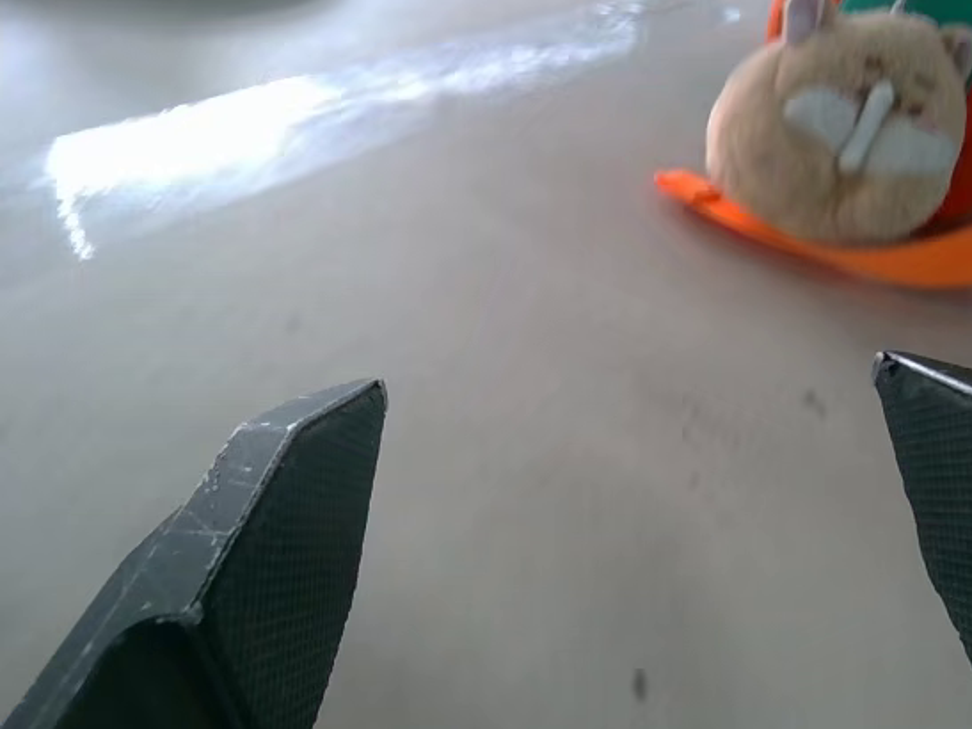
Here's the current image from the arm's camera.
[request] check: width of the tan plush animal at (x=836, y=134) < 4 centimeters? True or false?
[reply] false
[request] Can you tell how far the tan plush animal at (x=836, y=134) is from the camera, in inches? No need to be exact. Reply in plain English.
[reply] Along the camera's viewing axis, the tan plush animal at (x=836, y=134) is 8 inches out.
